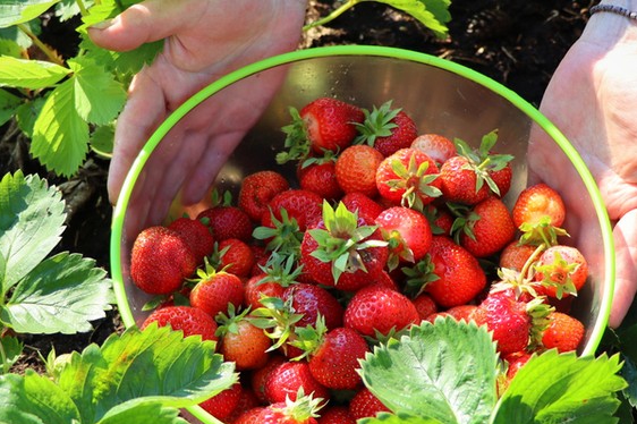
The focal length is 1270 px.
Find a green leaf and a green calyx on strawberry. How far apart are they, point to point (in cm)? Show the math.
Green leaf: at (146, 372), depth: about 51.8 cm
Green calyx on strawberry: at (342, 240), depth: about 59.5 cm
Difference in the image plane: about 9.7 cm
Depth difference = 59.5 - 51.8 = 7.7 cm
Distance = sqrt(difference in the image plane^2 + depth difference^2) = sqrt(9.7^2 + 7.7^2) = 12.4 cm
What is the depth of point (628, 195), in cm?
66.1
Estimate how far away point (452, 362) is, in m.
0.518
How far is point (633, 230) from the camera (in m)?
0.649
